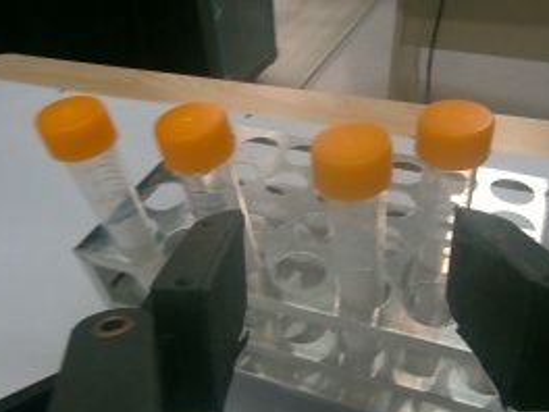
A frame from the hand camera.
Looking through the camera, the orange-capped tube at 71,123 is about 5 inches away.
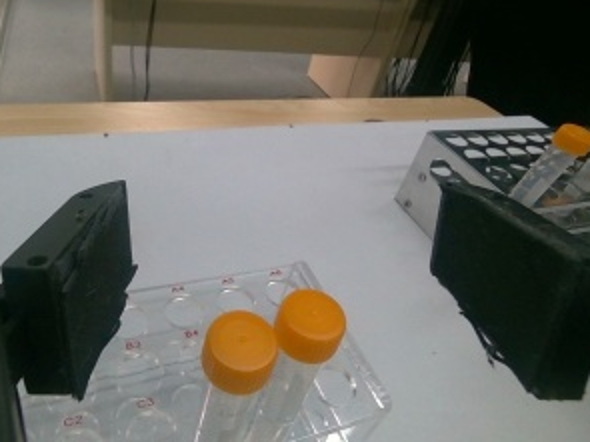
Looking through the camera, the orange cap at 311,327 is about 5 inches away.
